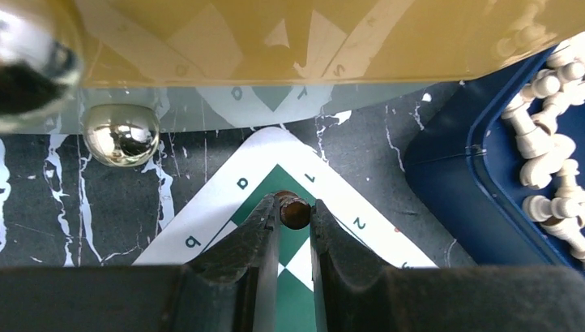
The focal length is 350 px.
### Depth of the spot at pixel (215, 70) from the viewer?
About 7.3 centimeters

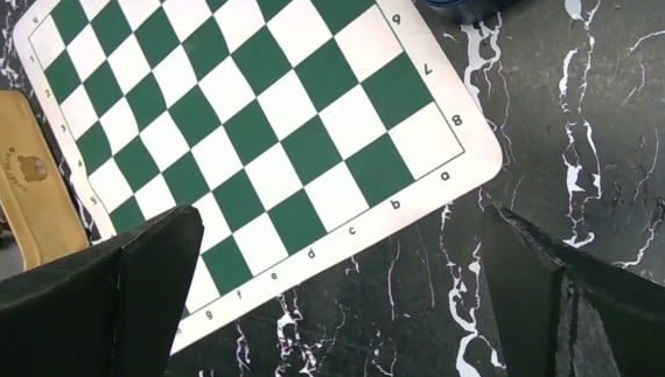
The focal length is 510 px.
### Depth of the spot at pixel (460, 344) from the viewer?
About 32.1 centimeters

